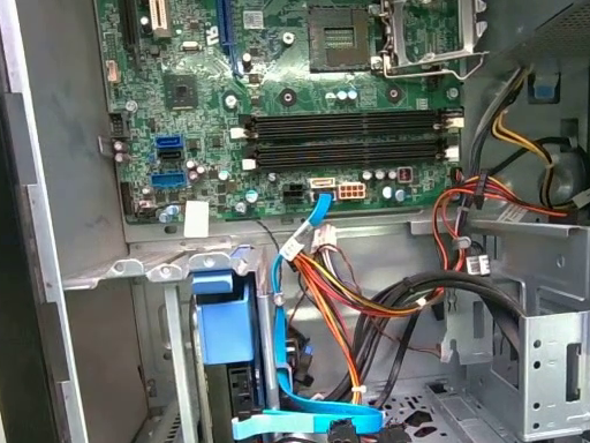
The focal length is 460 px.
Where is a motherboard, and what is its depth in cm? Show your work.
Pixel: (255, 105)
Opposite edges: (108, 110), (460, 94)
Size in the image = sqrt((460 - 108)^2 + (110 - 94)^2) = 352 px
Real size ≈ 24.7 cm
Distance from the camera = focal length * real size / size in the image = 460 * 24.7 / 352 = 32.3 cm
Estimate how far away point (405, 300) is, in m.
0.310
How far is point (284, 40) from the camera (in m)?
0.311
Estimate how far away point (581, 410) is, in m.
0.217
